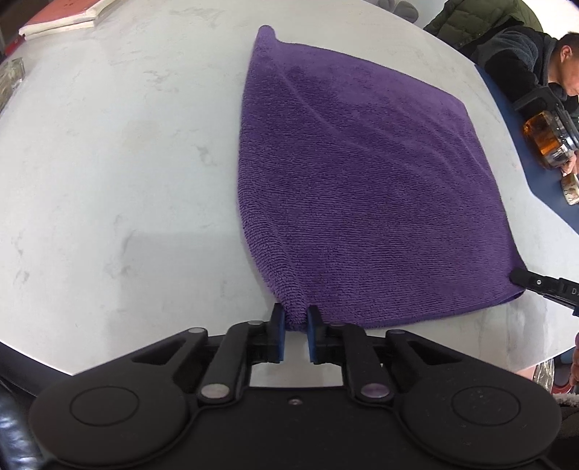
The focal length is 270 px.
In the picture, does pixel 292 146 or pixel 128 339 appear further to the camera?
pixel 292 146

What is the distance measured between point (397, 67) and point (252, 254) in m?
0.341

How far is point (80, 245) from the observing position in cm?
14.5

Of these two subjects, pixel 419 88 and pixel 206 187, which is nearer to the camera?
pixel 206 187

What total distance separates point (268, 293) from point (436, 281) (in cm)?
14.2

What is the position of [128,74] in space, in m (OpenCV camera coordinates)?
(-0.159, -0.159, 0.196)

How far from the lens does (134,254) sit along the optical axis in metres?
0.155

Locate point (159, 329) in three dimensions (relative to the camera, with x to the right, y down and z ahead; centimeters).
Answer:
(-8.0, 5.7, 14.5)

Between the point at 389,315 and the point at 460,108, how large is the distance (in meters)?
0.341

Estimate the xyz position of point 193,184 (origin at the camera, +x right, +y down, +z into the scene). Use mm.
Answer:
(-68, -36, 180)

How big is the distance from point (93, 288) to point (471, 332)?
0.316m

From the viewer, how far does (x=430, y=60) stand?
363 millimetres

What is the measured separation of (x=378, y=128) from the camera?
0.786 feet

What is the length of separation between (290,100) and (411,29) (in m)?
0.449

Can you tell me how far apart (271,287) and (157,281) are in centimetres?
7.3

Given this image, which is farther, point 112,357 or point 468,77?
point 468,77

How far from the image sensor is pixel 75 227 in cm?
14.7

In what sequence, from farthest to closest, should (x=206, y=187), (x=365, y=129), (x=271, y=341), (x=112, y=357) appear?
(x=365, y=129) → (x=206, y=187) → (x=112, y=357) → (x=271, y=341)

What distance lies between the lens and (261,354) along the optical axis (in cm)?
9.6

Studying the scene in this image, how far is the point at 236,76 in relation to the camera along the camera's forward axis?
0.734 ft

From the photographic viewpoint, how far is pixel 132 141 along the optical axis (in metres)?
0.178

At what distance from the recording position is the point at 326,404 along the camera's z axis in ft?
0.177

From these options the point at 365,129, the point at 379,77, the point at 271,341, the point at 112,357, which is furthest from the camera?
the point at 379,77
